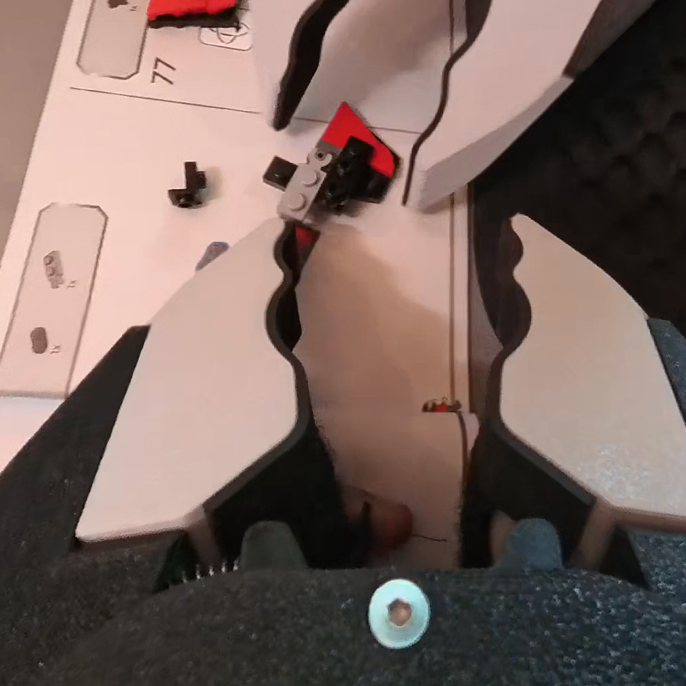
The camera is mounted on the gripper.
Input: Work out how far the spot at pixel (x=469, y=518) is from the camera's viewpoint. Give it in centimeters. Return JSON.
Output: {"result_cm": 14.4}
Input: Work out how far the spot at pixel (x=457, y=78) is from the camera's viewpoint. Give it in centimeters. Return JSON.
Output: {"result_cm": 10.8}
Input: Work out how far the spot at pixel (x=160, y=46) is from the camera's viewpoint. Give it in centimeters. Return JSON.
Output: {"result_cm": 15.4}
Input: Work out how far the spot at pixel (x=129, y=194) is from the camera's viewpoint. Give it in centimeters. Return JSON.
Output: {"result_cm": 14.8}
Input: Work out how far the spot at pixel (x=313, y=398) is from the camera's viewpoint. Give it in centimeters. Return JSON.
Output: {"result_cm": 14.5}
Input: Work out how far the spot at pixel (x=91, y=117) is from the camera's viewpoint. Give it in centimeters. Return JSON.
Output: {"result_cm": 15.0}
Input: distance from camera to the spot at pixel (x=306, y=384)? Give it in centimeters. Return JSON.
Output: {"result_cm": 8.3}
